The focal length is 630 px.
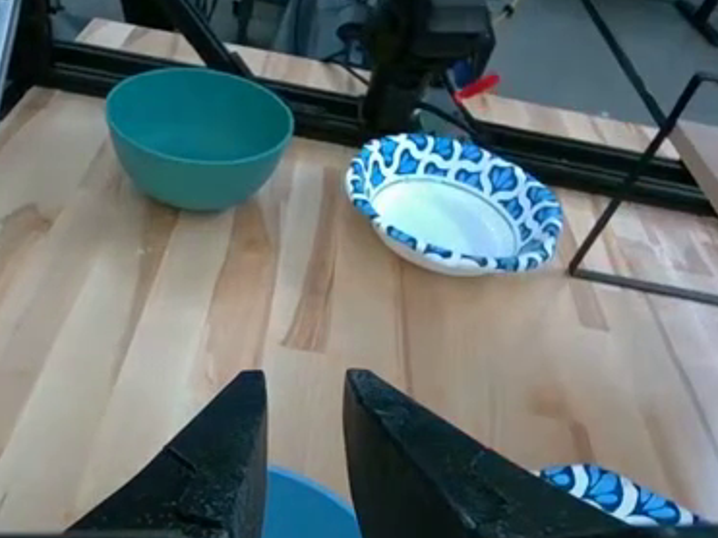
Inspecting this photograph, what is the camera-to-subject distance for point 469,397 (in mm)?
436

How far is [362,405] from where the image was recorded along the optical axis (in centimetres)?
9.3

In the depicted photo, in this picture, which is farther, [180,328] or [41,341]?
[180,328]

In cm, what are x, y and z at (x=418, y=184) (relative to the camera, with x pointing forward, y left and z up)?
(59.7, -5.2, 7.7)

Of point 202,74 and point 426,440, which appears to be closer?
point 426,440

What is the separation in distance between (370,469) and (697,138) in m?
0.455

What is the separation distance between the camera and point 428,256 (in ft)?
1.584

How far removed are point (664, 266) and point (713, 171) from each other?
7.90 inches

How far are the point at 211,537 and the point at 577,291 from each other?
539 millimetres

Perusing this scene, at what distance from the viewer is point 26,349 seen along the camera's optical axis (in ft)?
1.214

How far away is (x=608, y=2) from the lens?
4511 mm

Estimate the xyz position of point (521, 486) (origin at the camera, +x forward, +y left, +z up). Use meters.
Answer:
(0.070, -0.017, -0.023)

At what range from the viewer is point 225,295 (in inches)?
17.77

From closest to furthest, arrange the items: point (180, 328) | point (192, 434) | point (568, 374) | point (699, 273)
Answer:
point (192, 434)
point (180, 328)
point (568, 374)
point (699, 273)

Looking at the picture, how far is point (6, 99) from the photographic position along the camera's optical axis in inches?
22.60

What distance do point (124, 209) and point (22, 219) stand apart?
8.0 centimetres

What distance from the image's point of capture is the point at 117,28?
75.5cm

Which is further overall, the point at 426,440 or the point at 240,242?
the point at 240,242

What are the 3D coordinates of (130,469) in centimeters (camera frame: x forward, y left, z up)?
(33.0, 12.7, -11.1)

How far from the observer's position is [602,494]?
0.356m

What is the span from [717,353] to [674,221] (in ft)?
0.613

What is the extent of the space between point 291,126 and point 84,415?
0.278 m

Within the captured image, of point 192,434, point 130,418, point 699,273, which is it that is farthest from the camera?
point 699,273
